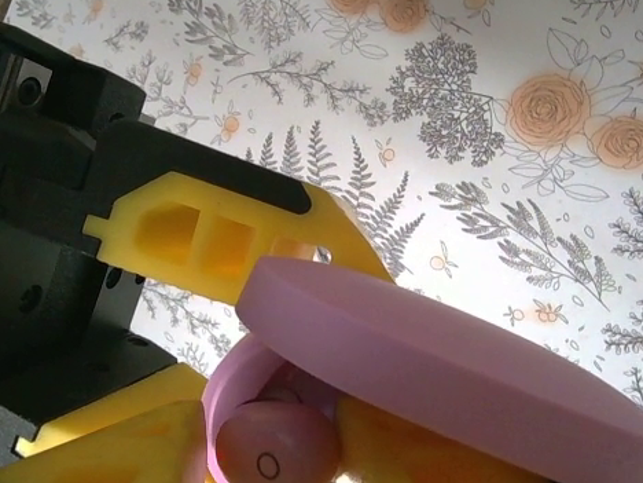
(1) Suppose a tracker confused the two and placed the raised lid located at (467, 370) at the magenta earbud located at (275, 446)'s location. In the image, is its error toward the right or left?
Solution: left
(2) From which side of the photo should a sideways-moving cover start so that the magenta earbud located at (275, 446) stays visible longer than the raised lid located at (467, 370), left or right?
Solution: right
